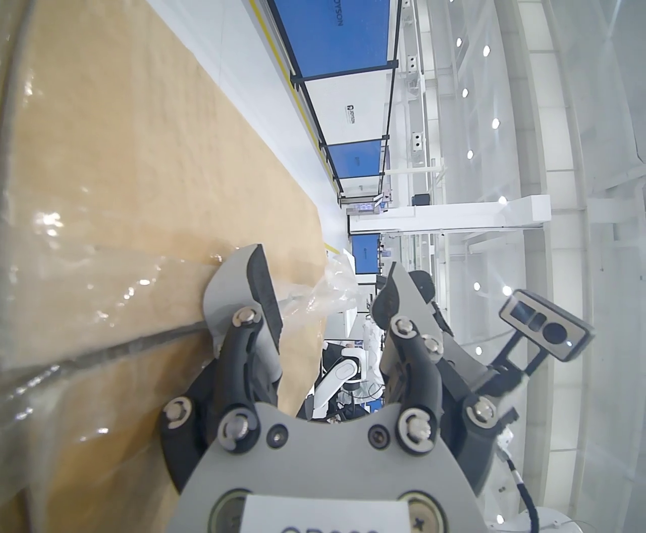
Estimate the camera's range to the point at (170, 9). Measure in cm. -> Around 96.9 cm
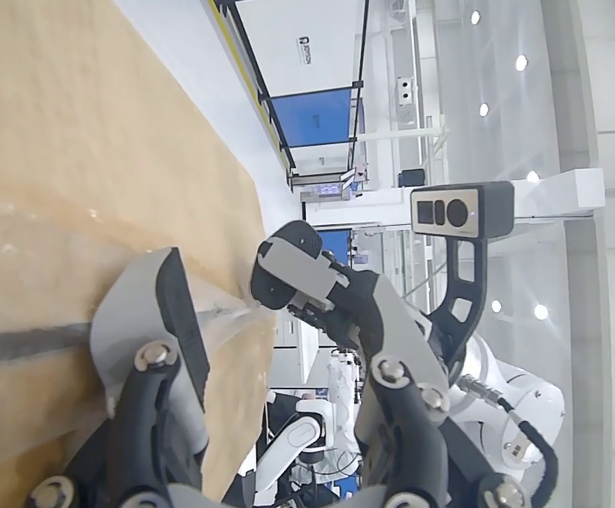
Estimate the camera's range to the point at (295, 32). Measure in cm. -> Around 307.8 cm
